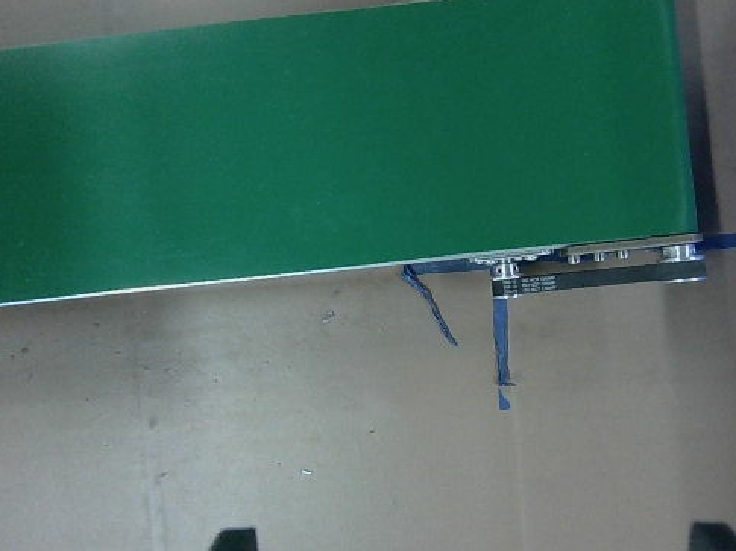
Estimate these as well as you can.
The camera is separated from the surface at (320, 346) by 19.3 inches.
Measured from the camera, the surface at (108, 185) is 16.9 inches away.
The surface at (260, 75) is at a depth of 16.6 inches.
